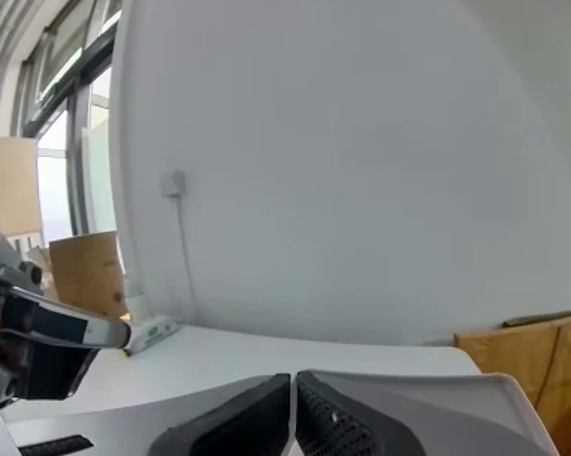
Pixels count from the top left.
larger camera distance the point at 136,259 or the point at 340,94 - The point at 136,259.
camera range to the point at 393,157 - 57 cm.
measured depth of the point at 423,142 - 54 cm.
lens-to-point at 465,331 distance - 52 cm.
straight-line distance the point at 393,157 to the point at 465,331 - 55 cm.
